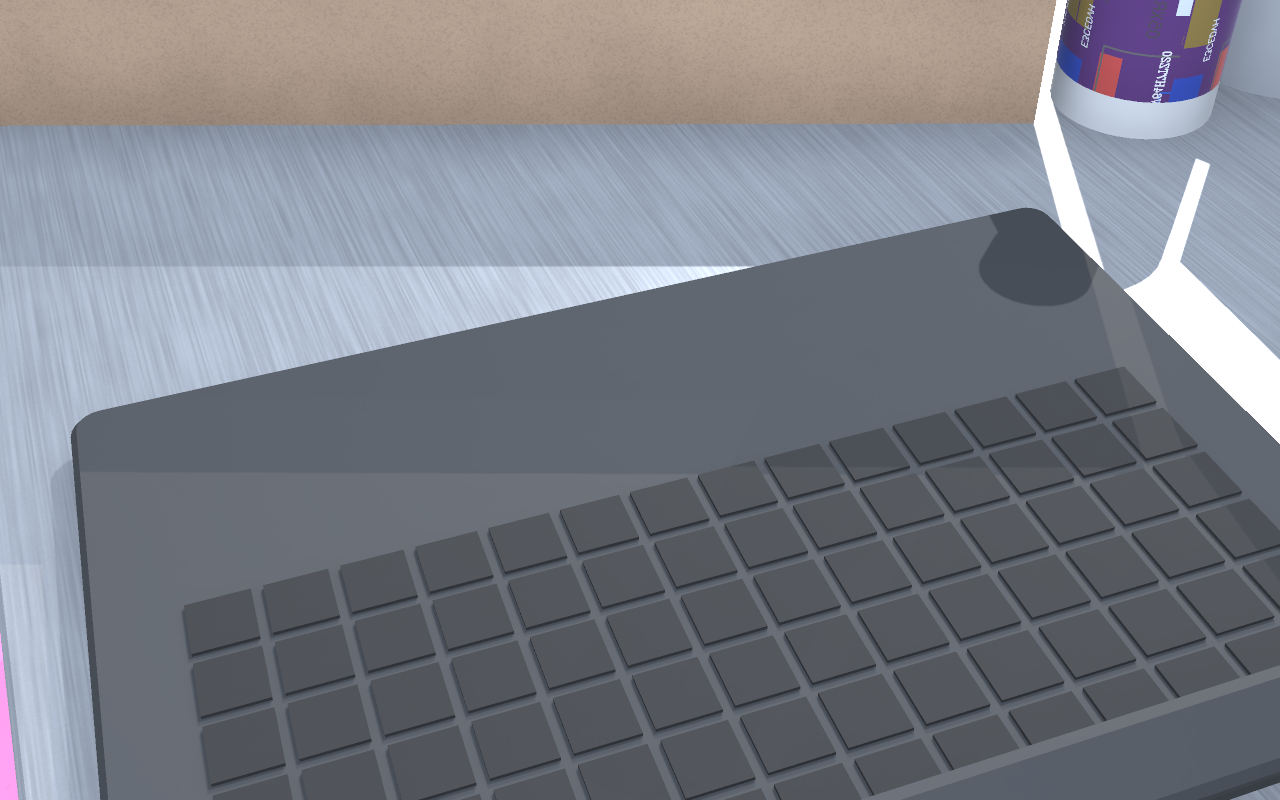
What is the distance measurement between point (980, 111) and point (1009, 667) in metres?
0.269

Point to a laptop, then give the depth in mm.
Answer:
[704,551], 366 mm

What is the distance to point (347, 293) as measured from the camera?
47.2cm

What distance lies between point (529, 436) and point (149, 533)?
10.1cm

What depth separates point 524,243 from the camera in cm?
49.2

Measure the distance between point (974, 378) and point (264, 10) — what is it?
0.285 m

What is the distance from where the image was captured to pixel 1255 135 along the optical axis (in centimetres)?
53.8

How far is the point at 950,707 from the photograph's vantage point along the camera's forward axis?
329 millimetres

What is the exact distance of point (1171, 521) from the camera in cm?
37.2

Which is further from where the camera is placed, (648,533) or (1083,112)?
(1083,112)

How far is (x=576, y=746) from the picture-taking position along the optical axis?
32.2 centimetres

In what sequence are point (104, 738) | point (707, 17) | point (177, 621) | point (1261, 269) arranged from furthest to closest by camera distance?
point (707, 17), point (1261, 269), point (177, 621), point (104, 738)

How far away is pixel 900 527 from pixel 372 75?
0.914ft

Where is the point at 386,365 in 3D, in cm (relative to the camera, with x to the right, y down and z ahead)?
(-7.3, -1.0, 42.5)

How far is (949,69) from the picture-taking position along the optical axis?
0.533 m

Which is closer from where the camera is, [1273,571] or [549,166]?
[1273,571]

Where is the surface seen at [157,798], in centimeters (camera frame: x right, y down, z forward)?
(-10.3, 8.5, 31.5)

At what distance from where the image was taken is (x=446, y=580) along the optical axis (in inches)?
14.16
